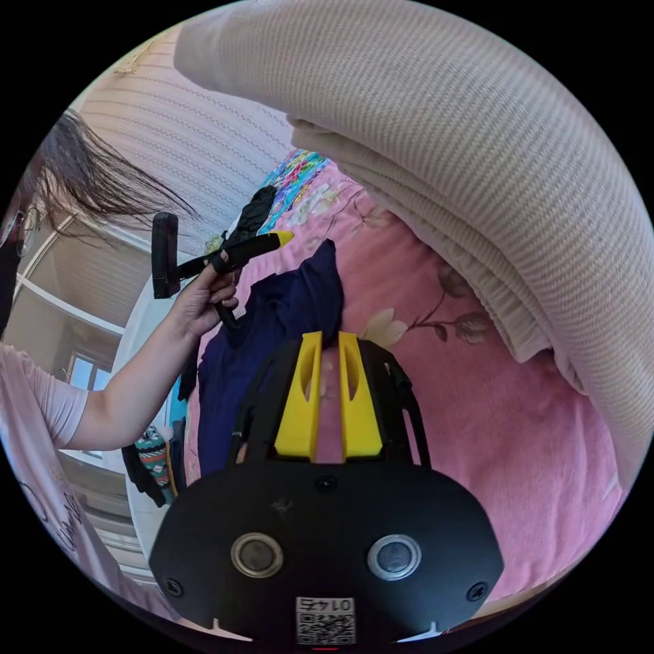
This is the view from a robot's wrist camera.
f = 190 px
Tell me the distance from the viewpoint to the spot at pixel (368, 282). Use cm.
Along the camera's viewing axis, the spot at pixel (368, 282) is 21.3 cm out.
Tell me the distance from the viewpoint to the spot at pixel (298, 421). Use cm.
Along the camera's viewing axis, the spot at pixel (298, 421) is 6.8 cm out.
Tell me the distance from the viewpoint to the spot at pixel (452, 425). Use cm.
Along the camera's viewing axis, the spot at pixel (452, 425) is 11.3 cm out.
